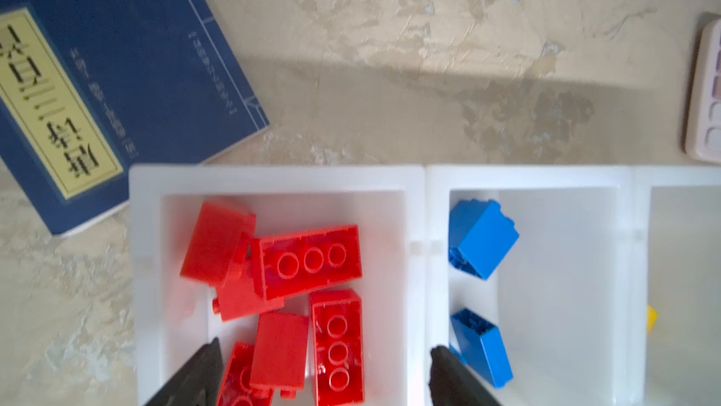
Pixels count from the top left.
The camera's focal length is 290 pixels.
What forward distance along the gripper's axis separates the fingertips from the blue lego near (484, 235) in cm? That'd be 9.2 centimeters.
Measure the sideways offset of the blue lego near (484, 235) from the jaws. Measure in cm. Approximately 10.2 centimeters right.
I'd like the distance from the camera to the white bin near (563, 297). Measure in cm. The white bin near (563, 297) sits about 17.8 centimeters away.
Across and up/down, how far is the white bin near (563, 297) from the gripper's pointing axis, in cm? The alignment correction needed for the white bin near (563, 297) in the end effector's frame is 14.8 centimeters right and 4.2 centimeters down.
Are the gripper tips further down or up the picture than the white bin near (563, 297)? The gripper tips are further down in the picture.
